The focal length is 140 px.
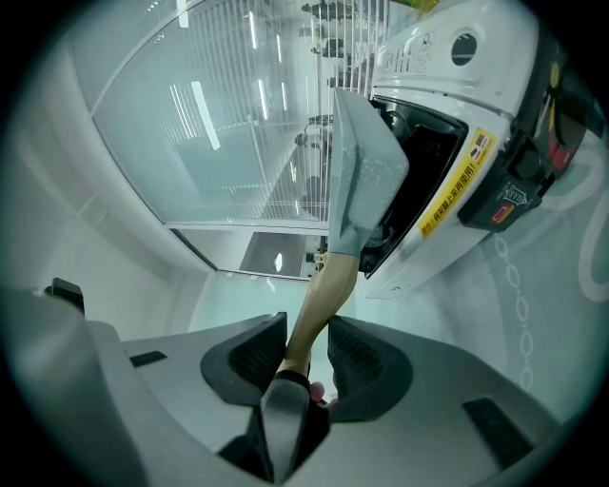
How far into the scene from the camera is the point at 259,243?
2.304 m

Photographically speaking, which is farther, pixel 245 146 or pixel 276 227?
pixel 276 227

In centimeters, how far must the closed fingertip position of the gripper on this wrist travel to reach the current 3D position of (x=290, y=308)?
149.9

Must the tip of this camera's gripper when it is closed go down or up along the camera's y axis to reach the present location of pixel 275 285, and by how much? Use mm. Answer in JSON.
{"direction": "down", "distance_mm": 410}

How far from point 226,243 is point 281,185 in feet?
5.665

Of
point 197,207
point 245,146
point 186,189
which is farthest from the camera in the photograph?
point 197,207

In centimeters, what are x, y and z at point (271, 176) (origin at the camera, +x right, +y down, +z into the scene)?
(-15.8, -31.8, 61.9)

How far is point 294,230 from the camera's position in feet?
2.817

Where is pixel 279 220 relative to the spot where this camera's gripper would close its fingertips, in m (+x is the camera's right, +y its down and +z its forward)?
(-0.151, -0.203, 0.736)

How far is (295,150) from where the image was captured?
0.511 m

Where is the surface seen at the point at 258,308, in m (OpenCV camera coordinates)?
(-0.516, 0.688, 1.452)

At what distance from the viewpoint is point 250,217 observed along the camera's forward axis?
84.7 cm

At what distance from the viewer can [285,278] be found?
1647 millimetres

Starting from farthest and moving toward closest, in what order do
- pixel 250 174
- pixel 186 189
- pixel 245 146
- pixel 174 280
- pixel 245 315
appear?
pixel 174 280, pixel 245 315, pixel 186 189, pixel 250 174, pixel 245 146

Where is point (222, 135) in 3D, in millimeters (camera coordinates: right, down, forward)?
(-345, -454, 461)

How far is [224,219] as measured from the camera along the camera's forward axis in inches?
34.45

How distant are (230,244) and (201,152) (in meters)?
1.671

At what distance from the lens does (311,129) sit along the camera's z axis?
0.437 metres

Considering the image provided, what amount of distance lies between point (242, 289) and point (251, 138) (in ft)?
5.032

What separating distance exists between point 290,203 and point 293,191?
2.90 inches

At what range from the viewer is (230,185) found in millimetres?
668

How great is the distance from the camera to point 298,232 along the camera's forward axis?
86.5 cm

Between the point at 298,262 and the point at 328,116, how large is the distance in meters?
1.901

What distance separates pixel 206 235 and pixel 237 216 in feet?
3.665

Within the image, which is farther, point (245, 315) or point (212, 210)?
point (245, 315)

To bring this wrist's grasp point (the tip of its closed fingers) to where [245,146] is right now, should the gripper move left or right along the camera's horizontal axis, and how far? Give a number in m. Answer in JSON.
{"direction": "left", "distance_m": 0.246}

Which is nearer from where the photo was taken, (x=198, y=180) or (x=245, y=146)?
(x=245, y=146)
